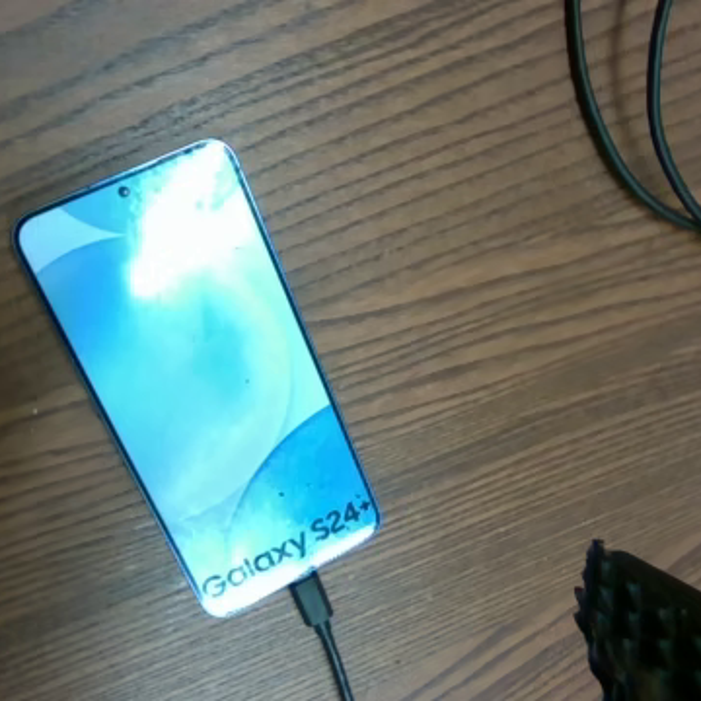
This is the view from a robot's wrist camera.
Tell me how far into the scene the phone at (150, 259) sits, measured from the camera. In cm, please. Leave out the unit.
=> 20.3
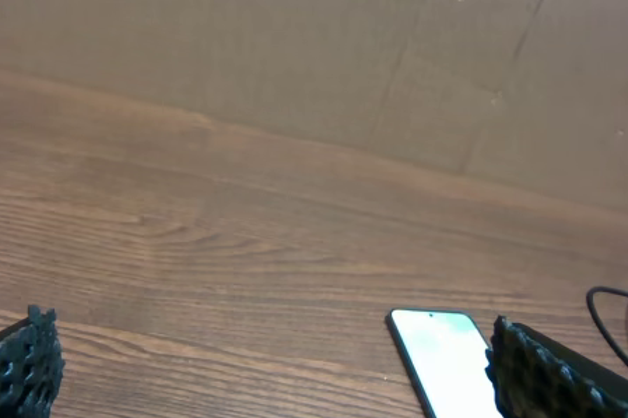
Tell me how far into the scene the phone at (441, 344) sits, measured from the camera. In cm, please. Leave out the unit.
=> 33.6
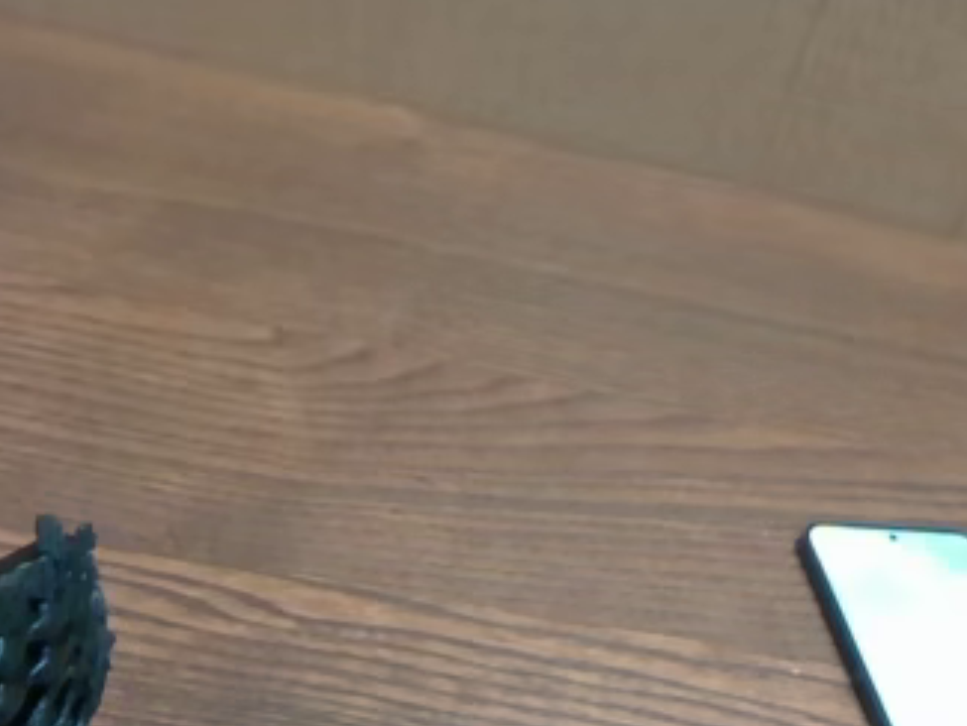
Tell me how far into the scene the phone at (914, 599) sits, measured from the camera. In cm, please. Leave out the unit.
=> 33.6
